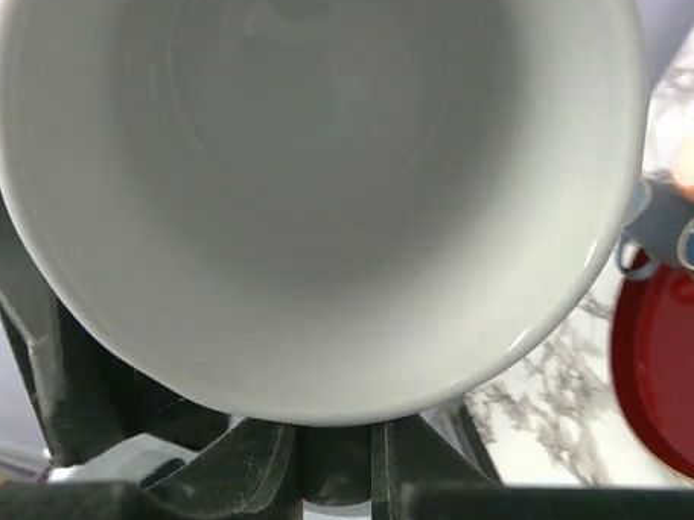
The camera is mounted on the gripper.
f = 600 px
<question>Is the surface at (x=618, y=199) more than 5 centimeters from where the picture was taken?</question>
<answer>yep</answer>
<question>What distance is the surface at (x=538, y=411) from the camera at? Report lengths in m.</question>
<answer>0.664 meters or so.</answer>
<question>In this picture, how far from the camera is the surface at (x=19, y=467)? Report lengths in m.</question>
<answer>0.820 meters from the camera.</answer>
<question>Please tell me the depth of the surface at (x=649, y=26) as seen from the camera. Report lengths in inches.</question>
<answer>Maybe 28.0 inches.</answer>
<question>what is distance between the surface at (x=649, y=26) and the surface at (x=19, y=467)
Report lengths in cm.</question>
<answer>99.7 centimeters or so.</answer>
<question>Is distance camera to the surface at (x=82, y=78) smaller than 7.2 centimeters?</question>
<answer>nope</answer>
